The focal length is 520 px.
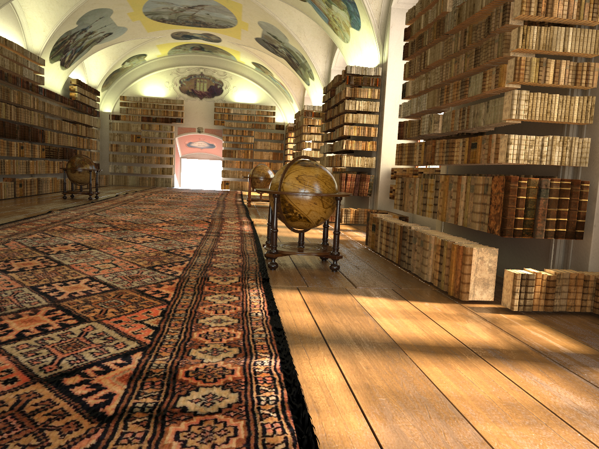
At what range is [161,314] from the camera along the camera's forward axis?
4178mm

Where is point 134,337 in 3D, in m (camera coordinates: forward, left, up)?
(3.60, 1.15, -0.71)

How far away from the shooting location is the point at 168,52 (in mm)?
28024

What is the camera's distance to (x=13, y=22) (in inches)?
696

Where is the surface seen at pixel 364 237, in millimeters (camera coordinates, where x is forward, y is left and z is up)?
(10263, -1291, -55)

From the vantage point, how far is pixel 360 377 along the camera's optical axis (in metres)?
3.17

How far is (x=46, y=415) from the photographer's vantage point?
2.44 metres

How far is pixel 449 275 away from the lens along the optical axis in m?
5.47

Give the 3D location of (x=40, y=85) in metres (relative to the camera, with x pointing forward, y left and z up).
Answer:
(18.94, 9.47, 5.47)

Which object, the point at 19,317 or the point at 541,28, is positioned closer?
the point at 19,317

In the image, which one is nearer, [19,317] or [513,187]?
[19,317]

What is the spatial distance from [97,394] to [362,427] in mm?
1373

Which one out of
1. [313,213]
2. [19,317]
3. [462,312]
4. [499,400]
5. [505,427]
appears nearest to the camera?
[505,427]

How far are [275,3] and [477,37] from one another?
540 inches

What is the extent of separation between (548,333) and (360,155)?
10704 mm

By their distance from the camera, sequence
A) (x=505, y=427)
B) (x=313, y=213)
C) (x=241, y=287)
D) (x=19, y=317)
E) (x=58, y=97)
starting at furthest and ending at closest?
(x=58, y=97), (x=313, y=213), (x=241, y=287), (x=19, y=317), (x=505, y=427)

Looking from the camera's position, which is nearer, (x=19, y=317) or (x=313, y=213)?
(x=19, y=317)

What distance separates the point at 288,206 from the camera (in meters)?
6.42

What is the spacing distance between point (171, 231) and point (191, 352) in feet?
21.2

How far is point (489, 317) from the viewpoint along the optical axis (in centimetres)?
472

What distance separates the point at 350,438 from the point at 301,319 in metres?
1.94

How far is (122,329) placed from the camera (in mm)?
3767

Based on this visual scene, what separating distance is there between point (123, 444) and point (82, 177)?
15778mm
